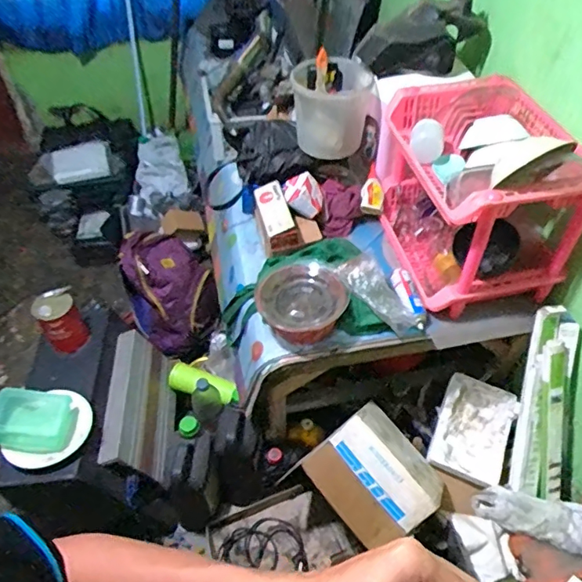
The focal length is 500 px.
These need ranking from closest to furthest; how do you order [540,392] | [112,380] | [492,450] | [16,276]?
[540,392], [492,450], [112,380], [16,276]

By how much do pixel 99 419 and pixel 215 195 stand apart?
2.270 ft

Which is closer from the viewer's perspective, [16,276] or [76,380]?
[76,380]

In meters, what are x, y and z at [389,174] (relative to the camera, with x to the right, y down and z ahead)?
(0.272, -0.320, 1.381)

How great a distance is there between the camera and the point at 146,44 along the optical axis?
2.289 meters

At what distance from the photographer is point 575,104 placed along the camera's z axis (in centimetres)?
105.7

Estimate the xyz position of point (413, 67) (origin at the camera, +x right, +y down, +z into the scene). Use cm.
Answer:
(30.3, -55.2, 124.6)

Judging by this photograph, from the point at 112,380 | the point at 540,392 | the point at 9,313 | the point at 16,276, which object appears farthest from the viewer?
the point at 16,276

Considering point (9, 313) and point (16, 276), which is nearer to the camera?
point (9, 313)

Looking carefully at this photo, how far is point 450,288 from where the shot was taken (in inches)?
44.47

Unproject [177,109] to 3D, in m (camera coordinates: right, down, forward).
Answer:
(-0.520, -0.833, 2.342)

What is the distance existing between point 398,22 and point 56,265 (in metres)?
1.789

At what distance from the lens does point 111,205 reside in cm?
235.2

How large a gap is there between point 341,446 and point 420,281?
0.429 meters

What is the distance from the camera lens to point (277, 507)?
143.6 cm

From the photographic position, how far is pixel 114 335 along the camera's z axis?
1.502 metres

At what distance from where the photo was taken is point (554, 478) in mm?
1174

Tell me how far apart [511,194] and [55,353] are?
126.3 cm

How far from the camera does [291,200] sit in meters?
1.319

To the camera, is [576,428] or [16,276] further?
[16,276]

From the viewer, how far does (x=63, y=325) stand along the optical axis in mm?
1398

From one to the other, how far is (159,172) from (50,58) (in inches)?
30.91

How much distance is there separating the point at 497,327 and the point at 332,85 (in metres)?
0.765
